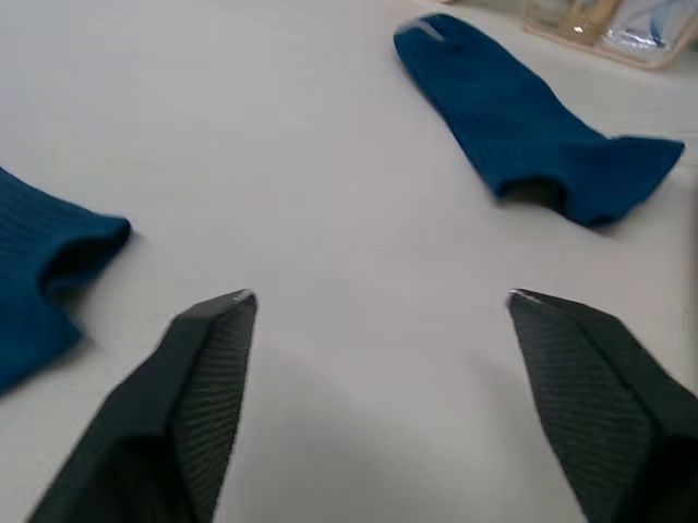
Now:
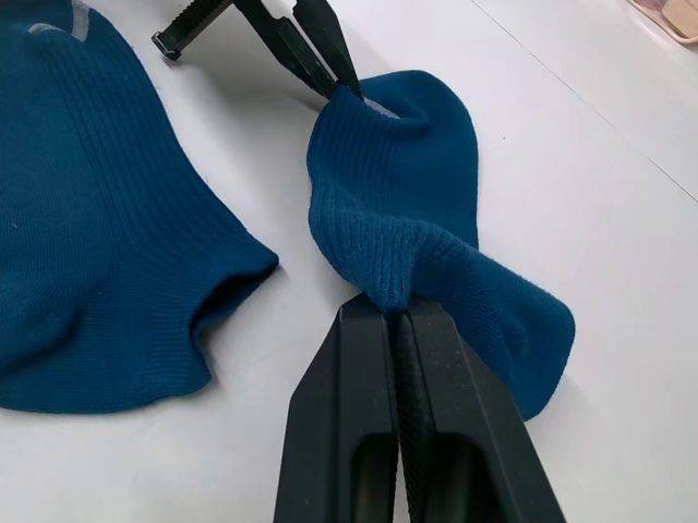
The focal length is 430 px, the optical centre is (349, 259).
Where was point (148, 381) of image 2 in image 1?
[8, 362]
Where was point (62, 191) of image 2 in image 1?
out of view
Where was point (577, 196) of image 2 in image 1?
[399, 112]
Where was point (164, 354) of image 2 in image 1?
[20, 331]
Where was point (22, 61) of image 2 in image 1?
out of view
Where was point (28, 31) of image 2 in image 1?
out of view
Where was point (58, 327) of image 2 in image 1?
out of view
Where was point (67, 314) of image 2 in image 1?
out of view
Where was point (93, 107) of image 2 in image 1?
out of view
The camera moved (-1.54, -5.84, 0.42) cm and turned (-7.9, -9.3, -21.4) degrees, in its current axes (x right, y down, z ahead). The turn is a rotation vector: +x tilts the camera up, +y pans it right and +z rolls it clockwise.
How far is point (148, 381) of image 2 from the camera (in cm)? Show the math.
Match in image 1: (8, 362)
Lens distortion: small
With the camera's turn undone = (8, 362) rotated by (7.9, 9.3, 21.4) degrees = (108, 190)
Parallax in y = 190 − 381 = -191 px
Pixels from centre = 190 − 259 = -69 px
Depth = (focal length × move down − pixels from centre × move ahead) / parallax = (430 × (-5.84) − (-69) × 0.42) / (-191) = (-2511.2 − (-28.98)) / (-191) = -2482.22 / (-191) = 13.0 cm
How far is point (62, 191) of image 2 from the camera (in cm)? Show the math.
Match in image 1: out of view, so can't triangulate
Depth by eye ≈ 15.6 cm
